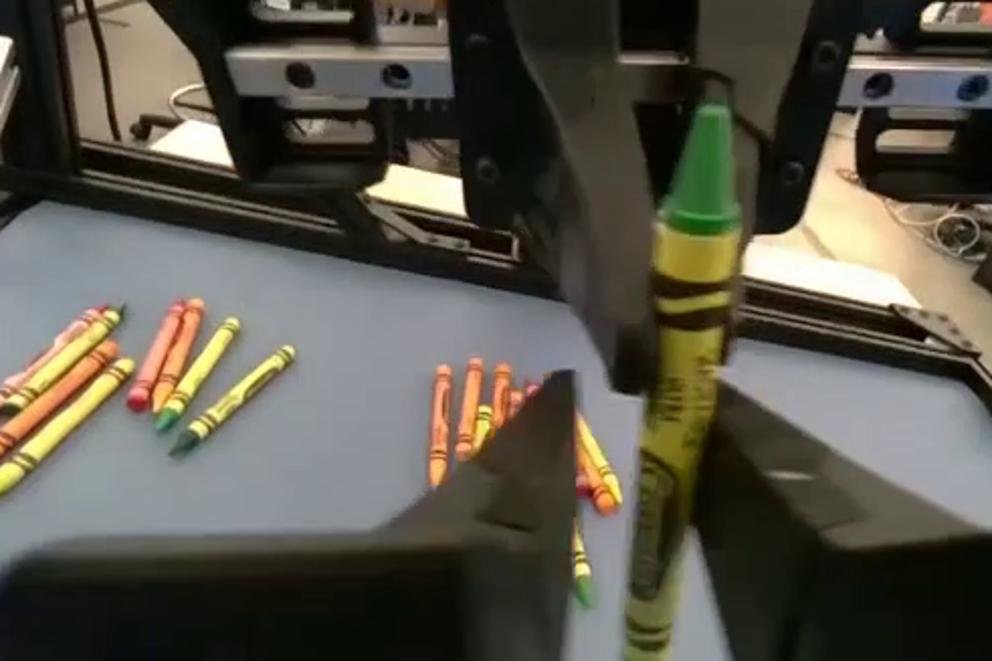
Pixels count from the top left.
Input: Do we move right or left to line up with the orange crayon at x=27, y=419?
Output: left
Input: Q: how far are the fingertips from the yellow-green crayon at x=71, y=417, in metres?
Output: 0.30
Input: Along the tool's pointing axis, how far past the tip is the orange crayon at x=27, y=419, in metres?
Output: 0.16
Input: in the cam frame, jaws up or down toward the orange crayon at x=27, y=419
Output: down
